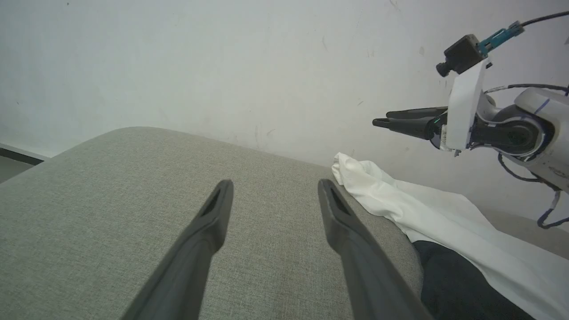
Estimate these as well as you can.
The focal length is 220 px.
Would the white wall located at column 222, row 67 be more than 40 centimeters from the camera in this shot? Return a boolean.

True

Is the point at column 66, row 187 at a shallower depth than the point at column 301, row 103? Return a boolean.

True

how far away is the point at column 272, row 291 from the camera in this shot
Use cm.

It's 20.5 centimeters away.

